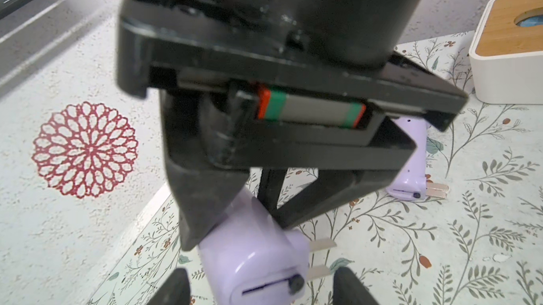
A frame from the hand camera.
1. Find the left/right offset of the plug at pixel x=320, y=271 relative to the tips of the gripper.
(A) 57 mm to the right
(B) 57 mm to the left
(A) 57 mm to the right
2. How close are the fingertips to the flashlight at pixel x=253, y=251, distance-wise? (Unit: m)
0.012 m
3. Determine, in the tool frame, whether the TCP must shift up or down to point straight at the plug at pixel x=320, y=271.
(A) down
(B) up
(A) down
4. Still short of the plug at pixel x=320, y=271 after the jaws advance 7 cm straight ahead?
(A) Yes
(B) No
(A) Yes
